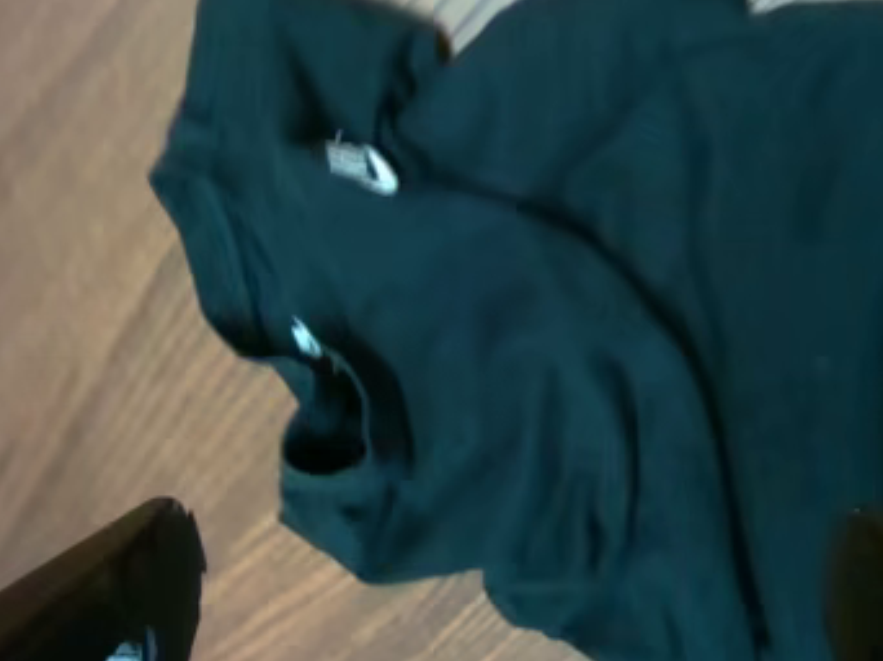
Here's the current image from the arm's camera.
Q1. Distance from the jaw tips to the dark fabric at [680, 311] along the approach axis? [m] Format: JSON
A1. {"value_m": 0.203}

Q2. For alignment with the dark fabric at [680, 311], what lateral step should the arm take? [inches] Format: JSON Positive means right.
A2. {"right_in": 2.5}

